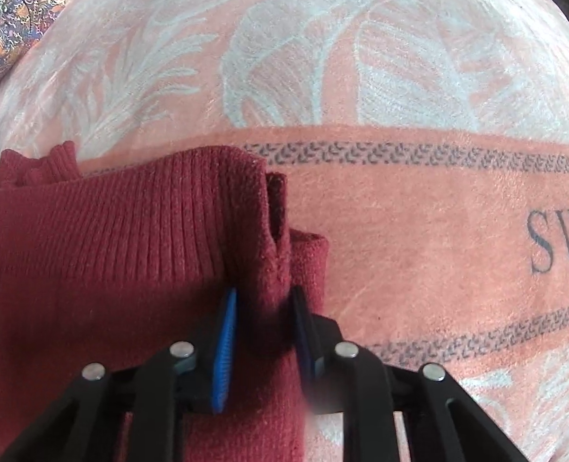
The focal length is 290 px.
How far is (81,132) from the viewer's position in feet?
0.643

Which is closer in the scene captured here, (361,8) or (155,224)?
(155,224)

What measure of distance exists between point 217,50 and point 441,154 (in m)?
0.180

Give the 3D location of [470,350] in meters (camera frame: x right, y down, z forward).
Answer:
(0.104, 0.065, 0.125)

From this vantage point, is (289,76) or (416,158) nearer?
(416,158)

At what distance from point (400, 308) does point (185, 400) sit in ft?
0.366

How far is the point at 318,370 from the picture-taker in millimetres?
72

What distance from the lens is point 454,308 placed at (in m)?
0.132

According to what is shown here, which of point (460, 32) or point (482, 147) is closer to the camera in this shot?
point (482, 147)

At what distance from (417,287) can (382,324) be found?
0.026 metres

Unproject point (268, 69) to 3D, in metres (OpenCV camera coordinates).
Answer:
(-0.010, -0.113, 0.179)

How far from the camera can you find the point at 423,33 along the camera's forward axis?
17.7 cm

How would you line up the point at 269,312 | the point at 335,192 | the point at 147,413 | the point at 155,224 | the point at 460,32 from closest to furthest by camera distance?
the point at 147,413 < the point at 269,312 < the point at 155,224 < the point at 335,192 < the point at 460,32

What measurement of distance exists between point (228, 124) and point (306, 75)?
62 millimetres

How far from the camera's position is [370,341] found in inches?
5.20

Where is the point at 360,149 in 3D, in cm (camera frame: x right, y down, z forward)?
(4.4, -4.6, 15.7)

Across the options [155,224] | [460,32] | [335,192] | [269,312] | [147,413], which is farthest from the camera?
[460,32]

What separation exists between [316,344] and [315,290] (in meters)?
0.050

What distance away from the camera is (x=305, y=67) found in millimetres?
176

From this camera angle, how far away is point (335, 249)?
145 millimetres

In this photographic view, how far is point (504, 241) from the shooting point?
0.448 ft

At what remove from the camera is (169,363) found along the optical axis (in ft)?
0.218

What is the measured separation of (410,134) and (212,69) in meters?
0.147
